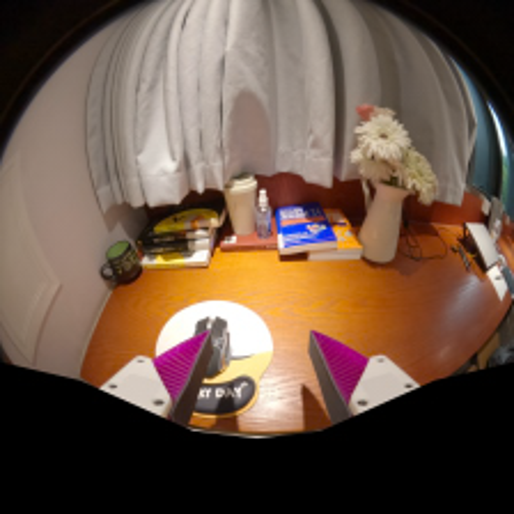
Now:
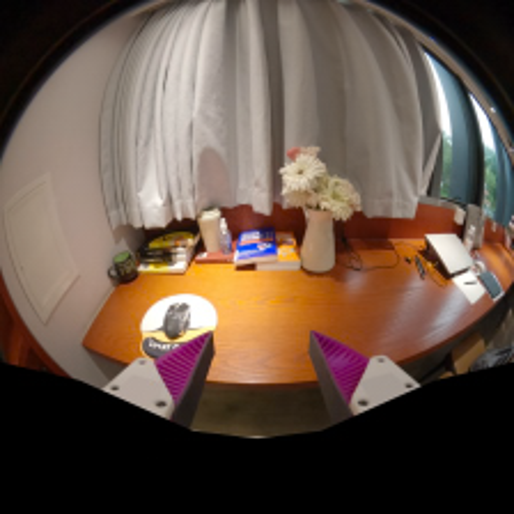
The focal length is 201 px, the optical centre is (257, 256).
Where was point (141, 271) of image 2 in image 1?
[145, 266]
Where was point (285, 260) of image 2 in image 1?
[345, 247]
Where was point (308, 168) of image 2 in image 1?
[394, 133]
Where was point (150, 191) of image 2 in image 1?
[156, 152]
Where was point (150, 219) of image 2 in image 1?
[156, 192]
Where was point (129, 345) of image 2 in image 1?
hidden
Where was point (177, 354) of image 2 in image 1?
on the gripper
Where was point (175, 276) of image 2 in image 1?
[195, 271]
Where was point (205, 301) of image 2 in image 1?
[248, 312]
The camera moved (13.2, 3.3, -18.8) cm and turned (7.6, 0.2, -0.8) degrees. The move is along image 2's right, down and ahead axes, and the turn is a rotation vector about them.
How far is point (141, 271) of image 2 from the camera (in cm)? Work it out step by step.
In image 1: (145, 266)
Lens distortion: too large to triangulate
Depth ≈ 70.4 cm
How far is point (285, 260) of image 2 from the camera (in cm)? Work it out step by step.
In image 1: (345, 247)
Lens distortion: too large to triangulate
Depth ≈ 66.9 cm
